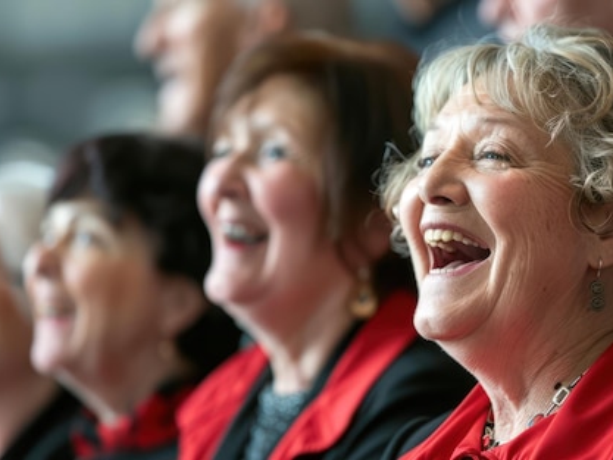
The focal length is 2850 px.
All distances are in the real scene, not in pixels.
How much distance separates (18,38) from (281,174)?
1350 cm

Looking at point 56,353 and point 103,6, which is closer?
point 56,353

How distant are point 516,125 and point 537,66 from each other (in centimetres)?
9

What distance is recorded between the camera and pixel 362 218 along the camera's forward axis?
5.21 m

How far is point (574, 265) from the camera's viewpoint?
12.7ft

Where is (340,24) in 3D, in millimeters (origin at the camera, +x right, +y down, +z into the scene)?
(94, -572, 7910)

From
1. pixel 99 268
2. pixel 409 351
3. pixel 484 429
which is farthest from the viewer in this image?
pixel 99 268

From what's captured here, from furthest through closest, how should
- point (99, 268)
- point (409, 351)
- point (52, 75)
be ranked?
point (52, 75) → point (99, 268) → point (409, 351)

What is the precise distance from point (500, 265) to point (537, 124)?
215mm

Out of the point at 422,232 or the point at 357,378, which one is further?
the point at 357,378

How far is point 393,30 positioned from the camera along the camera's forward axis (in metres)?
10.0

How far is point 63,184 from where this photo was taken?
621 cm

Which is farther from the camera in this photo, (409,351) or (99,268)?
(99,268)

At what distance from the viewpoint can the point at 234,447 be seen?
5193 millimetres

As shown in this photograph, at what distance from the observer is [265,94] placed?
5.40 m

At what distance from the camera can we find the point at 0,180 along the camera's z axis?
6957 millimetres

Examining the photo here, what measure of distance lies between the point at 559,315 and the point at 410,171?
0.67m

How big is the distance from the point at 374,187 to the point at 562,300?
52.7 inches

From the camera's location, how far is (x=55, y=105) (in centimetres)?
1727

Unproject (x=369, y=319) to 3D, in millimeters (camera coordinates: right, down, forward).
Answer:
(114, 162, 5136)

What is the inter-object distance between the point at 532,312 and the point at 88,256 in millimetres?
2334

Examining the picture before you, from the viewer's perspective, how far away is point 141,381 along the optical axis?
6.22 m

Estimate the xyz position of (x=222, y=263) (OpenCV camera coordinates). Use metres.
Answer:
(-0.16, 0.06, 5.30)
